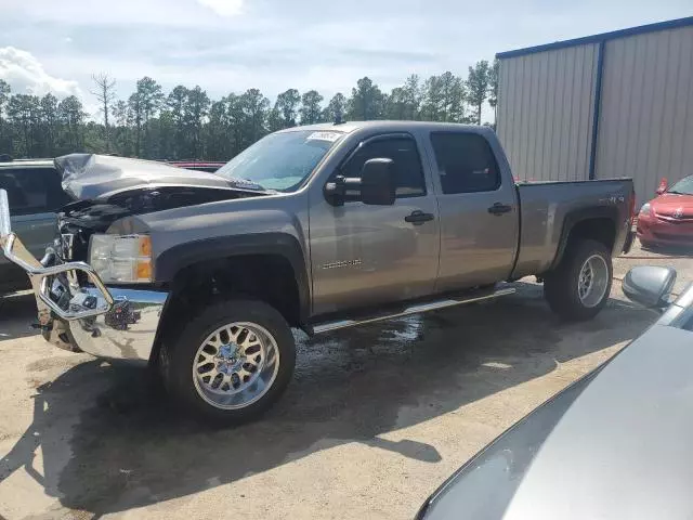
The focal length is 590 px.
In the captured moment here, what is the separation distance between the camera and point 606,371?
208cm

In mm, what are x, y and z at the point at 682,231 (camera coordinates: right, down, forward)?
(5805, -495, 10141)

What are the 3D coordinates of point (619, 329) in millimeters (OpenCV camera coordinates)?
(2758, 705, 5926)

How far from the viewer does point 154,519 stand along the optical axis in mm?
2859

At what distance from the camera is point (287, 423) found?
3.90 meters

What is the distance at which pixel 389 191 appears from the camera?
13.1 feet

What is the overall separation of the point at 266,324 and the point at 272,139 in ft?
6.97

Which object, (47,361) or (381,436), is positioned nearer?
(381,436)

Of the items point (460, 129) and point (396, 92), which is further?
point (396, 92)

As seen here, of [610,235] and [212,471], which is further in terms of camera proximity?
[610,235]

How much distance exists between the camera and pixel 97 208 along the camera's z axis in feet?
12.6

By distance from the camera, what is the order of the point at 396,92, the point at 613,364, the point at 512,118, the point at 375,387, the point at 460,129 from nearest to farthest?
1. the point at 613,364
2. the point at 375,387
3. the point at 460,129
4. the point at 512,118
5. the point at 396,92

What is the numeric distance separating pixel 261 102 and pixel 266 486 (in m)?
58.3

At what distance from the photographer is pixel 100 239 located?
3611 millimetres

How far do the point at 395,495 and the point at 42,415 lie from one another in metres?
2.54

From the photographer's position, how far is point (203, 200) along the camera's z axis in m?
3.78

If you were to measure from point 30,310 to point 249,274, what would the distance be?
4.09 m

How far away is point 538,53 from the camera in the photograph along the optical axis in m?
17.0

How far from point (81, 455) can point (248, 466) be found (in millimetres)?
1007

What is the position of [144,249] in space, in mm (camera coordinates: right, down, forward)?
(-1196, -61, 3479)

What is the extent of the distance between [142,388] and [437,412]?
2217 millimetres

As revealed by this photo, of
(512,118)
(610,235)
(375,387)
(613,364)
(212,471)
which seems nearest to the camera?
(613,364)

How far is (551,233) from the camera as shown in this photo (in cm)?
562
